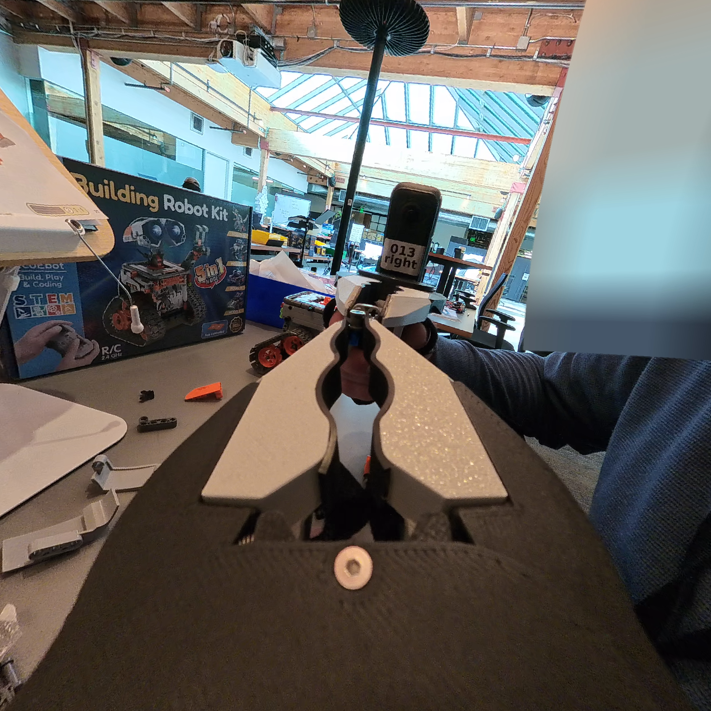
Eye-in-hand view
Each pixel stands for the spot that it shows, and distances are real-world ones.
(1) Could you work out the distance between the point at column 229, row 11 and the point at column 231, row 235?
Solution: The distance is about 542.9 cm.
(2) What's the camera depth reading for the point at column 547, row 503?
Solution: The point at column 547, row 503 sits about 6.2 cm away.
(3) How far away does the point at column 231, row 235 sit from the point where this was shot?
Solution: It's roughly 49.9 cm from the lens.
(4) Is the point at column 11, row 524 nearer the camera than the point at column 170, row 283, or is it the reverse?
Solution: The nearer one is the point at column 11, row 524.
